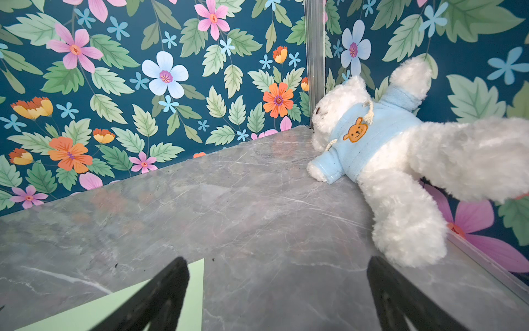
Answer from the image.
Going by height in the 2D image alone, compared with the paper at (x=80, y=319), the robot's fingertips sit higher.
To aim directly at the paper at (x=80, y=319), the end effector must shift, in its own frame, down.
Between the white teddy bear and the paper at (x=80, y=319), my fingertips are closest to the white teddy bear.
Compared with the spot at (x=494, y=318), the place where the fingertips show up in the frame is higher.
